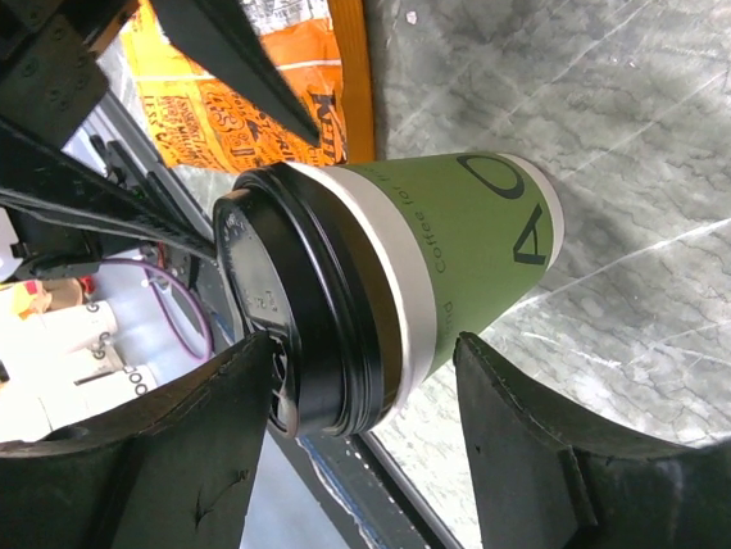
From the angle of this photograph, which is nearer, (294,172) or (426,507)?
(294,172)

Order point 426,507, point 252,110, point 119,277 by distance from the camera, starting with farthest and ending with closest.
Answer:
1. point 119,277
2. point 426,507
3. point 252,110

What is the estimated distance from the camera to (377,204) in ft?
0.449

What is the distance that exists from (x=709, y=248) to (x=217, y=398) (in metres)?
0.165

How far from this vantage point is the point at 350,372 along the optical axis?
0.130 m

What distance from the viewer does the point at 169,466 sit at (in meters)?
0.079

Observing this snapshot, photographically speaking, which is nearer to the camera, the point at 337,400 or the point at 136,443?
the point at 136,443

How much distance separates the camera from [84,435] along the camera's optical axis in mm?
74

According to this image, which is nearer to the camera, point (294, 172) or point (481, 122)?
point (294, 172)

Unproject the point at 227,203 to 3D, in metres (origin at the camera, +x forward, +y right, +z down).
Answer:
(0.147, -0.040, -0.020)

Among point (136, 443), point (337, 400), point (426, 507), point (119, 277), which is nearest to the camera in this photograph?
point (136, 443)

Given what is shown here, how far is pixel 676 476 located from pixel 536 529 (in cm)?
3.4

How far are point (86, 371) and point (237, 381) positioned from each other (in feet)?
2.944

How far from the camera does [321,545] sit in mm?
507

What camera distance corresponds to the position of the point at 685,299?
178 millimetres

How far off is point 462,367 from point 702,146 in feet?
0.362

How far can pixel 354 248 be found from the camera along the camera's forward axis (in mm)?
129

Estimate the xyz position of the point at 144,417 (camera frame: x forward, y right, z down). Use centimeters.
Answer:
(8.4, -3.6, 2.4)

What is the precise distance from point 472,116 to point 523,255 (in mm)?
80

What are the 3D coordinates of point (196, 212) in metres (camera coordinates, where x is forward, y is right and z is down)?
(0.486, -0.161, -0.059)

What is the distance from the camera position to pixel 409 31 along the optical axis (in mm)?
233

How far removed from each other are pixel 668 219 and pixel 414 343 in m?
0.110

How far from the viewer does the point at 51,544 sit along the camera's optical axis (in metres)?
0.056
